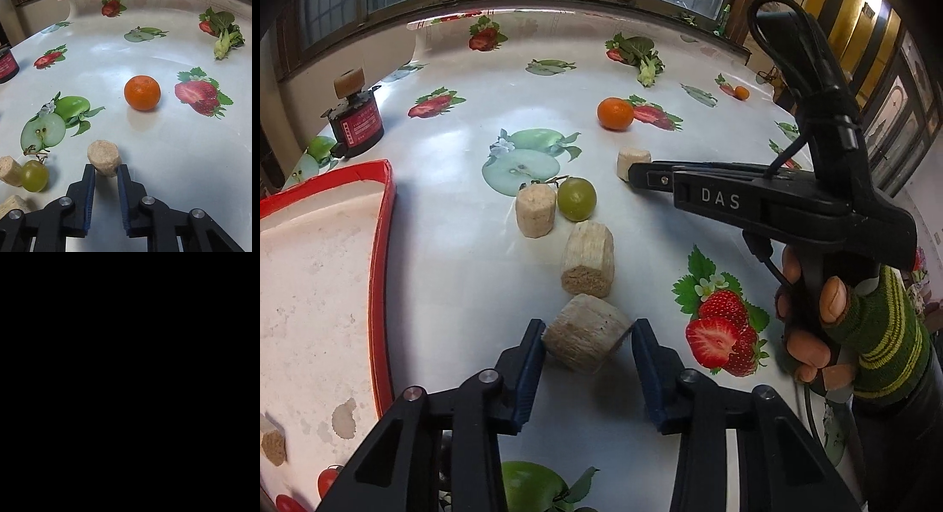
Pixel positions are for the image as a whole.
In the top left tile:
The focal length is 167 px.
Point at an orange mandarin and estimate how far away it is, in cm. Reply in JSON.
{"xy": [142, 92], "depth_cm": 15.1}
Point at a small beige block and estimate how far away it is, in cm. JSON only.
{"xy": [104, 159], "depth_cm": 11.7}
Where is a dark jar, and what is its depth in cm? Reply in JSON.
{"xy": [3, 66], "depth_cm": 25.6}
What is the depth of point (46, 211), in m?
0.070
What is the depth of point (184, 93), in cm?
17.6
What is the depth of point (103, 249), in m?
0.097
